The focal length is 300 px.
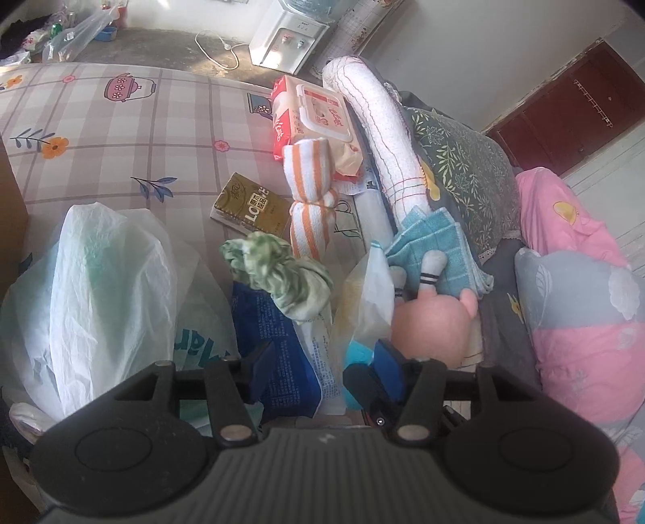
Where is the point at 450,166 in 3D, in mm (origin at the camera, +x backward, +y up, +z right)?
(-418, 171, 196)

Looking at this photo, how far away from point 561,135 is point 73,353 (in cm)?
290.0

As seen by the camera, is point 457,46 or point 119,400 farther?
point 457,46

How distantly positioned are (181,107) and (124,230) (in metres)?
0.269

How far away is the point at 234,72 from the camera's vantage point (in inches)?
44.64

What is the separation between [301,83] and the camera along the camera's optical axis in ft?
1.242

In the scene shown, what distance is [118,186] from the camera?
9.40 inches

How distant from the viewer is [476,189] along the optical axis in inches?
17.18

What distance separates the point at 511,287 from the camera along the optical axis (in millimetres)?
534

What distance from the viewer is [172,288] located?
14.9 centimetres

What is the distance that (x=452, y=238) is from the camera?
289mm

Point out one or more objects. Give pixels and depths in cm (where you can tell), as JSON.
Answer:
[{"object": "white plastic bag", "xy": [100, 290], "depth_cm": 11.6}, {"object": "checked sheet", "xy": [120, 133], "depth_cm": 25.7}, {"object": "orange-striped towel roll", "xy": [310, 201]}, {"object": "green leaf pillow", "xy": [463, 173], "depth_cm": 42.7}, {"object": "green crumpled cloth", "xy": [278, 274]}, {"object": "gold box", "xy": [250, 205], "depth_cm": 27.8}]

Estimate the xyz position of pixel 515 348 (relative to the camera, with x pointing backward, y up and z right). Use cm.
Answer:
(-44.1, -12.7, 33.5)

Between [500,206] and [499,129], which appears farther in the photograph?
[499,129]

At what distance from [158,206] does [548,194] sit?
0.784 metres

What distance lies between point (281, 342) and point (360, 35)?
1.680 meters

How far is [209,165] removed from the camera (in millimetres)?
307

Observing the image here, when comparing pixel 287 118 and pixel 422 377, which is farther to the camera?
pixel 287 118
